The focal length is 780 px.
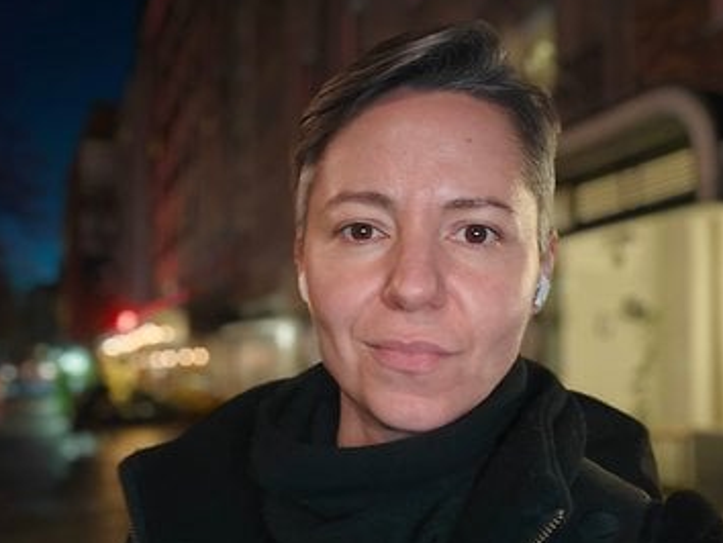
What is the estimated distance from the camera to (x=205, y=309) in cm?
2659

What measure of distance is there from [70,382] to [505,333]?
128 feet

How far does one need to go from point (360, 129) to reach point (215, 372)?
87.9 feet

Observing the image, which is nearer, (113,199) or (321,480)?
(321,480)

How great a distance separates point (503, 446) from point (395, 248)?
41 centimetres

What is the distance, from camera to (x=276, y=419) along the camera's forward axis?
1.77m

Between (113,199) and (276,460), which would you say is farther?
(113,199)

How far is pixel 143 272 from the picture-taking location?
4904 cm

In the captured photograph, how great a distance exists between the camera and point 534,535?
119cm

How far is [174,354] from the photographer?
3186 centimetres

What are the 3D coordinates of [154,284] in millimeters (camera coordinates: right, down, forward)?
(-12090, 855, 45982)

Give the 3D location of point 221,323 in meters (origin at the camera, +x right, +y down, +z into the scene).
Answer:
(-4.43, 1.69, 24.79)

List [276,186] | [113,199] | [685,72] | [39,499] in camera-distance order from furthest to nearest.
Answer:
1. [113,199]
2. [276,186]
3. [39,499]
4. [685,72]

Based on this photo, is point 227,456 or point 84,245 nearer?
point 227,456

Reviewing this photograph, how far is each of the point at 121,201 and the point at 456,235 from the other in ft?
202

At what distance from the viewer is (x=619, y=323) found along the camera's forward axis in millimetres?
10046

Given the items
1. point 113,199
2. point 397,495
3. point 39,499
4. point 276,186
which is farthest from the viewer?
point 113,199

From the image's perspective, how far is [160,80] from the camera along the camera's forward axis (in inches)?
1778

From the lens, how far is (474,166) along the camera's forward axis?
1.45m

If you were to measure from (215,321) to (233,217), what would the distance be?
3.53 metres

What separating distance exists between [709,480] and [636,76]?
4535 millimetres

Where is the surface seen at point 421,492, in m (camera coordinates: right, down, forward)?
(0.11, 0.41, 1.39)

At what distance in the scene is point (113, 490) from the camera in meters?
12.5
